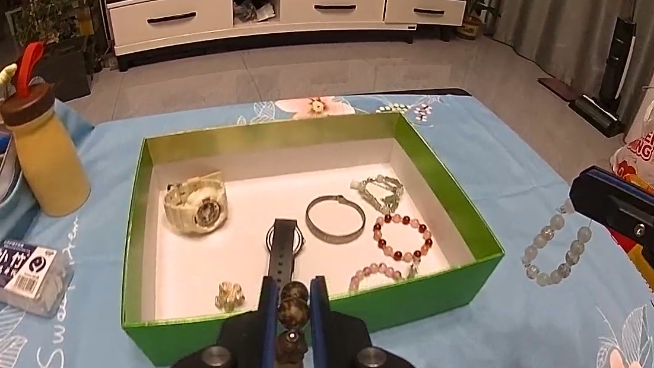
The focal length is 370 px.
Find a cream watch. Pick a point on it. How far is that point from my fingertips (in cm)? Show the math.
Where the fingertips would meet: at (290, 288), depth ≈ 13.1 cm
Cream watch: at (197, 203), depth ≈ 31.9 cm
Ahead = object depth - fingertip depth = 31.9 - 13.1 = 18.8 cm
Right of the fingertips ≈ -8.3 cm
Down from the fingertips ≈ -2.5 cm
Total distance = √(ahead² + right² + down²) = √(18.8² + (-8.3)² + (-2.5)²) = 20.7 cm
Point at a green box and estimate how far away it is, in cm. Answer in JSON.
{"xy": [481, 274], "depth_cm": 24.9}
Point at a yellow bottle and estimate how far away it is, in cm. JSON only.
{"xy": [48, 162], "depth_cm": 31.7}
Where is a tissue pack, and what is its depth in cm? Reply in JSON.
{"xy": [25, 278], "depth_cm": 25.4}
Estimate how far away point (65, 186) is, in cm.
34.2
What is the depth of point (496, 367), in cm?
24.3
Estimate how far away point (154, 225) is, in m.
0.33
